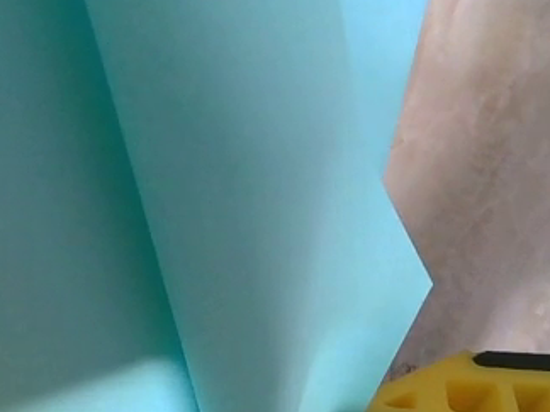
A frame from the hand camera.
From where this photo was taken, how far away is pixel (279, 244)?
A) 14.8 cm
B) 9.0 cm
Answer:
B
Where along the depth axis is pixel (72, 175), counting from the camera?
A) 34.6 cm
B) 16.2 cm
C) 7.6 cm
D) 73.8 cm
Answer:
C
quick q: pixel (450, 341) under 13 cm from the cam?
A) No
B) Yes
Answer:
A
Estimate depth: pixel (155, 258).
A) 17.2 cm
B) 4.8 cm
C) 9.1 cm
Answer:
C
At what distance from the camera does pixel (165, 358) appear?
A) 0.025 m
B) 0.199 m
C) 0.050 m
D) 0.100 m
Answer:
D
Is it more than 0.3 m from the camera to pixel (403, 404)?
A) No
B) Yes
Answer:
A
